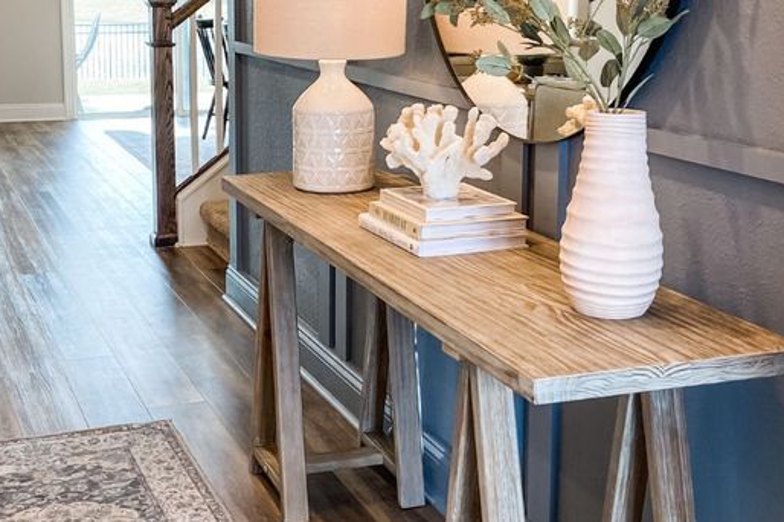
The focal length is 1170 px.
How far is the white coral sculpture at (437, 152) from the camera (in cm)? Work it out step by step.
Edges: (381, 141), (509, 141)
True size ≈ 23.0 cm
Size in the image = 509 - 381 = 128 px
Distance = focal length * true size / size in the image = 1170 * 23.0 / 128 = 210.2 cm
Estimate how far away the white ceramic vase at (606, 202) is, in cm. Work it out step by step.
Edges: (612, 111), (611, 320)
True size ≈ 28.9 cm
Size in the image = sqrt((612 - 611)^2 + (320 - 111)^2) = 209 px
Distance = focal length * true size / size in the image = 1170 * 28.9 / 209 = 161.8 cm
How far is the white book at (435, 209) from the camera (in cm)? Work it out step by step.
Edges: (372, 206), (511, 200)
True size ≈ 24.7 cm
Size in the image = sqrt((511 - 372)^2 + (206 - 200)^2) = 139 px
Distance = focal length * true size / size in the image = 1170 * 24.7 / 139 = 207.9 cm
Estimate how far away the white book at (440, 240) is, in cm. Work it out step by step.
Edges: (359, 223), (526, 238)
True size ≈ 29.3 cm
Size in the image = sqrt((526 - 359)^2 + (238 - 223)^2) = 168 px
Distance = focal length * true size / size in the image = 1170 * 29.3 / 168 = 204.1 cm
